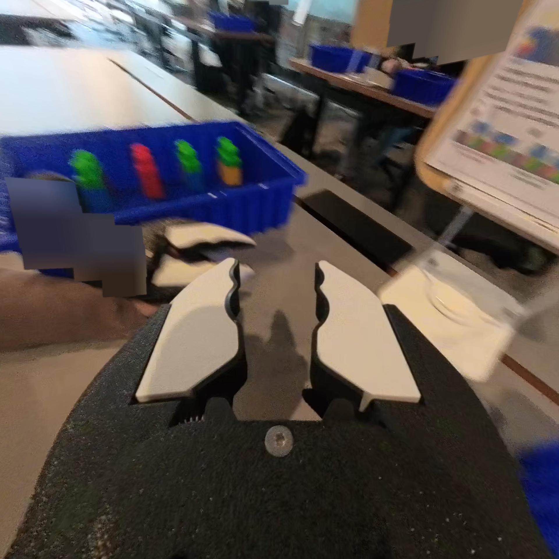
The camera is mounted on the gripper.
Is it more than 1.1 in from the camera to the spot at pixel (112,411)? yes
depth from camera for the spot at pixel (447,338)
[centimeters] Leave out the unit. 34.3
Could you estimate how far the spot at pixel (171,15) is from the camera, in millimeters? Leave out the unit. 2678
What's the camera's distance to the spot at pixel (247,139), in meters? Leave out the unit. 0.505
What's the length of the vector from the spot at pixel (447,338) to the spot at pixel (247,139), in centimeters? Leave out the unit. 52.4
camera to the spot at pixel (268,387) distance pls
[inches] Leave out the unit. 10.8
